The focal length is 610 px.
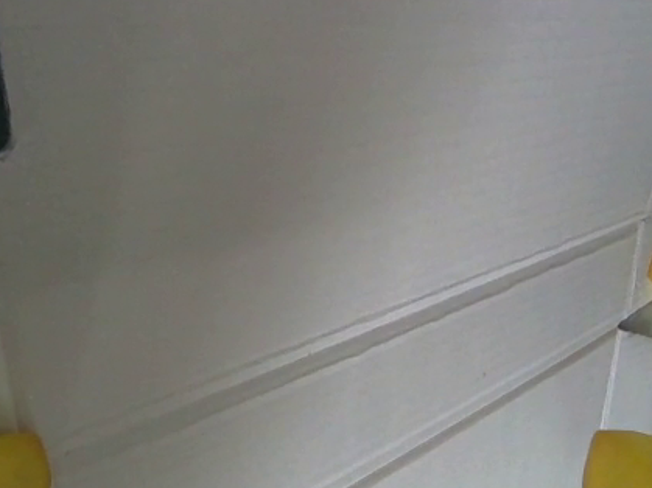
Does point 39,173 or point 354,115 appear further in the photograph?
point 354,115

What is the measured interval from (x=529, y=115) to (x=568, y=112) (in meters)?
0.018

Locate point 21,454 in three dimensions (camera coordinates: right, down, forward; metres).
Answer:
(-0.043, 0.030, 0.085)

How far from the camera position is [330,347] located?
12.7 cm

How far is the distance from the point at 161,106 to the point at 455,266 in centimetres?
8.5

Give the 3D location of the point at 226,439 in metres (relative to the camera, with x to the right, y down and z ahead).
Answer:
(-0.019, 0.037, 0.116)

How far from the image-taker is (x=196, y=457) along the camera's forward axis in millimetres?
112

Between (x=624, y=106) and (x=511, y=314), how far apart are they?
0.069 meters

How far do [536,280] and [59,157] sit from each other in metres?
0.135

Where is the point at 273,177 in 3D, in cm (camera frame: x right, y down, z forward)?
(-0.9, -1.1, 10.5)

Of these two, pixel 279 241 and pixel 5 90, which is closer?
pixel 5 90

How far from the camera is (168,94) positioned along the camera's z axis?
8.8 cm

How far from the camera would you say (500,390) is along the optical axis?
0.587 feet

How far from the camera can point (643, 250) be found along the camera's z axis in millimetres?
219

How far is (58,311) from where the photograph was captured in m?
0.087

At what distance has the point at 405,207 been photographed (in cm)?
12.9

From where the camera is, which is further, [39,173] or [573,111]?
[573,111]

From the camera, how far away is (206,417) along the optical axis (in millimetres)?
111

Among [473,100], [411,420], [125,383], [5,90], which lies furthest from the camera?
[411,420]

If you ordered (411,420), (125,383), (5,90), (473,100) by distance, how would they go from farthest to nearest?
1. (411,420)
2. (473,100)
3. (125,383)
4. (5,90)

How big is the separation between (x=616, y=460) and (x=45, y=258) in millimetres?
84

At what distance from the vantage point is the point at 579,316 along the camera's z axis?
19.9 cm
